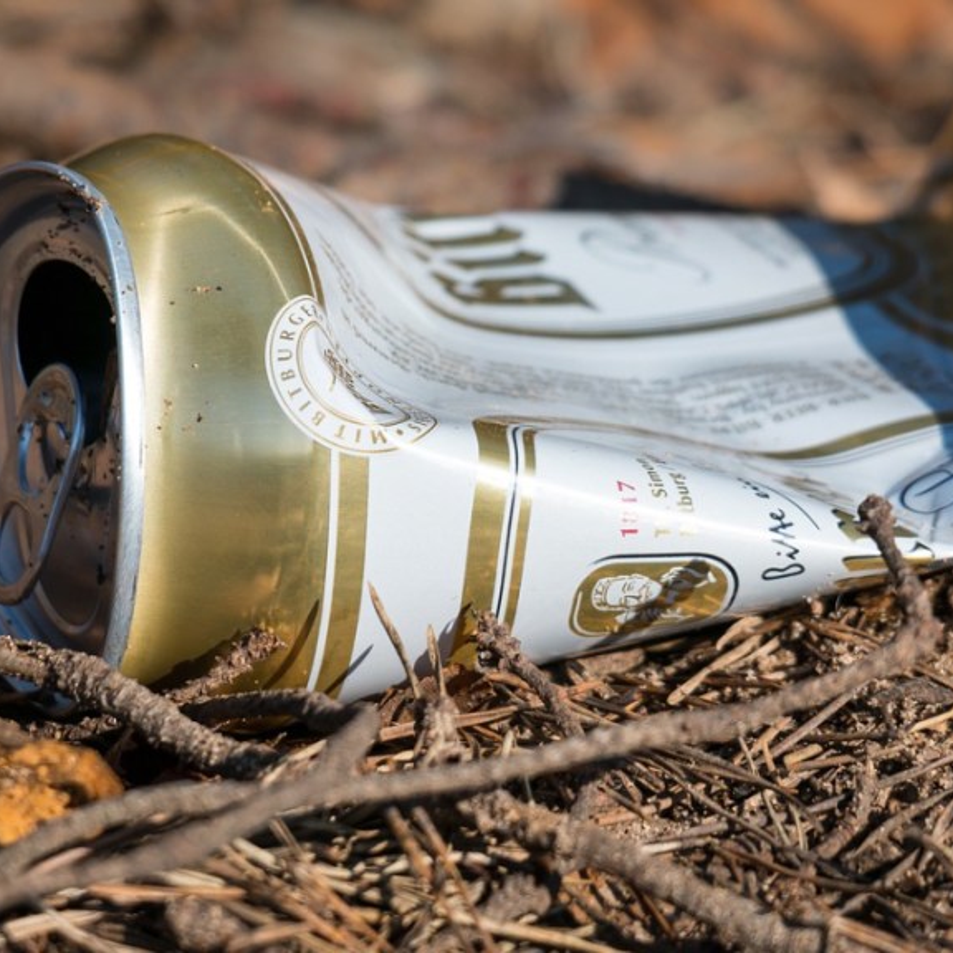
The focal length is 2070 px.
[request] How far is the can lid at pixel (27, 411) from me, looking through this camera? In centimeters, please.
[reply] 21.8 cm
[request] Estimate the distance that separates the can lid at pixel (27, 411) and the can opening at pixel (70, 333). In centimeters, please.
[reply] 0.9 cm
